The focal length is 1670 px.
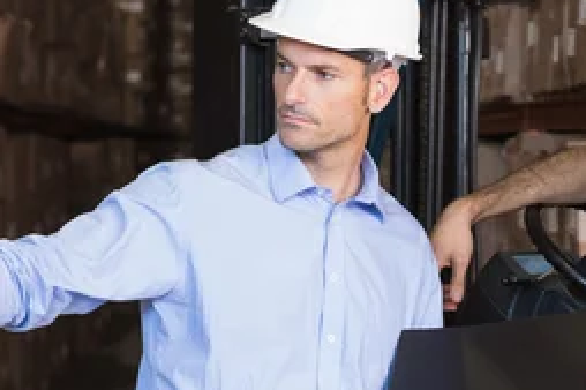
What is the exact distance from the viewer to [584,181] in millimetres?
3100

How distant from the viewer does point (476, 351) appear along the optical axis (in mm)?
2262

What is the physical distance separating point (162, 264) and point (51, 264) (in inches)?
5.8

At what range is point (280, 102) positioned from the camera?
2278 millimetres

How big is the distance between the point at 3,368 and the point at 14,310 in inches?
227

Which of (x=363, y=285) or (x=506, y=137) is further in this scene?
(x=506, y=137)

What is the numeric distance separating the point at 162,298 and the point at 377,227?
338mm

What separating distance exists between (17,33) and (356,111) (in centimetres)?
531

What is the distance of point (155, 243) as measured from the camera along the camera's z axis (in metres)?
2.20

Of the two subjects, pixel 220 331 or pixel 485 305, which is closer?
pixel 220 331

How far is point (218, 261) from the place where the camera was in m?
2.21

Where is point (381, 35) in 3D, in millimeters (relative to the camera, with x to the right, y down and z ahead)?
(121, -216, 2278)

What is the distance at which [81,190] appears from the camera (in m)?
11.5

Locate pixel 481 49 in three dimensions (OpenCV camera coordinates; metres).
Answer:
(0.39, -0.30, 3.43)

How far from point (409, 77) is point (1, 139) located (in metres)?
4.84

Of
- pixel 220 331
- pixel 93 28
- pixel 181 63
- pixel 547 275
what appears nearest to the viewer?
pixel 220 331

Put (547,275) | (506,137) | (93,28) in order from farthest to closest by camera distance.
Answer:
(93,28) → (506,137) → (547,275)

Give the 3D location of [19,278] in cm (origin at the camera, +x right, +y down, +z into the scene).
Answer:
(-34, 10, 212)

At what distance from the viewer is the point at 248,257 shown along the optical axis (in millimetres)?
2219

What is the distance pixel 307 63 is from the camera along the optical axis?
7.43 ft

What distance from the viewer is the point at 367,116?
2362 mm

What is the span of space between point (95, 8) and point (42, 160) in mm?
1530

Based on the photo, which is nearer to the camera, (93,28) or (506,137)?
(506,137)
